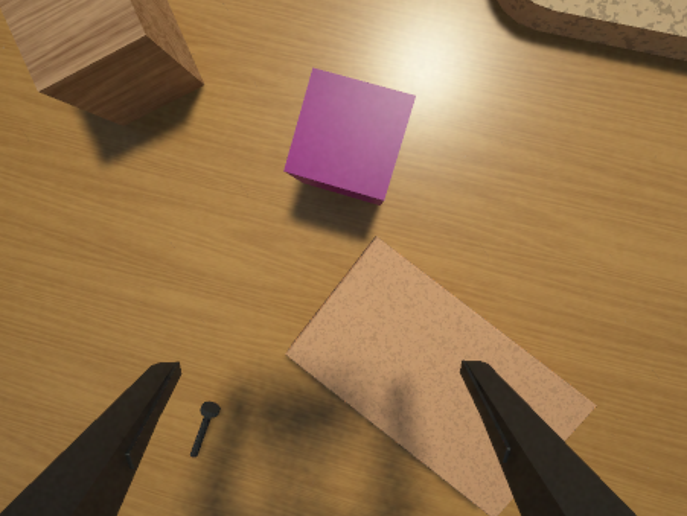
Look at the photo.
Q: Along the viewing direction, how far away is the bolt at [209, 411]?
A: Approximately 22.3 centimeters.
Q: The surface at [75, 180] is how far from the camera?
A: Approximately 22.6 centimeters.
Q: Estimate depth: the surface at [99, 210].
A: Approximately 22.7 centimeters.
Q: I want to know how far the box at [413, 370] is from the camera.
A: Approximately 20.1 centimeters.
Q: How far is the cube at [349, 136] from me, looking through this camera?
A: Approximately 16.3 centimeters.
